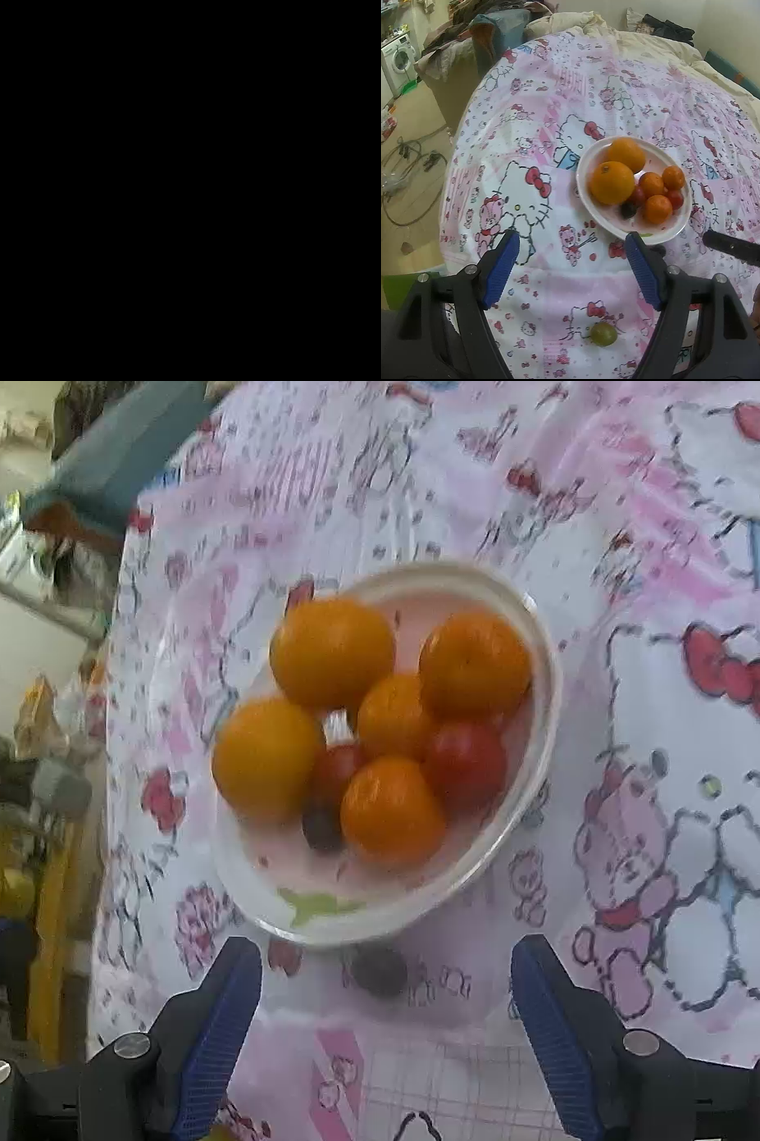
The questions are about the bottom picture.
camera range to the white plate located at x=276, y=867: 24.3 cm
straight-line distance the white plate located at x=276, y=867 to pixel x=334, y=1085: 10.9 cm
pixel x=544, y=460 depth (from camera): 24.6 cm
pixel x=34, y=665 depth: 209.7 cm
